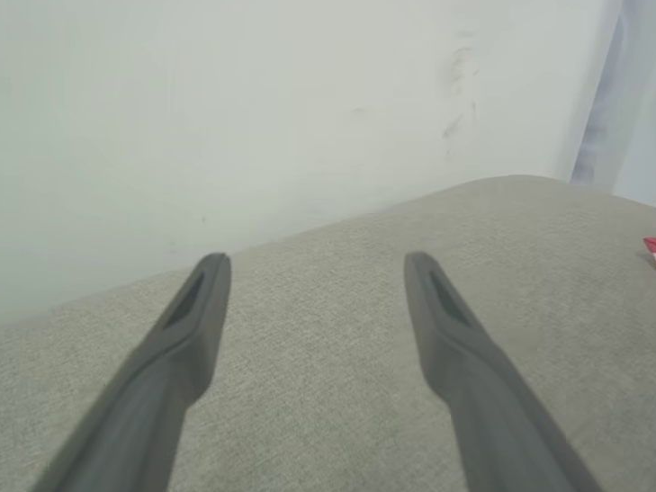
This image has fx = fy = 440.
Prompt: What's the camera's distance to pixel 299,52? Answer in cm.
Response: 49.0 centimeters from the camera.

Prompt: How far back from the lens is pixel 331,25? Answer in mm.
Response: Looks like 501 millimeters.

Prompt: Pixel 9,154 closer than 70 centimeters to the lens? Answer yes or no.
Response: yes

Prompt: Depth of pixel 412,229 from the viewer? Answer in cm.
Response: Looks like 38.3 centimeters.

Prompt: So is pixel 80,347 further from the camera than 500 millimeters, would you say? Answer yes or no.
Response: no

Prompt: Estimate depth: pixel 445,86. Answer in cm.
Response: Approximately 64.9 centimeters.

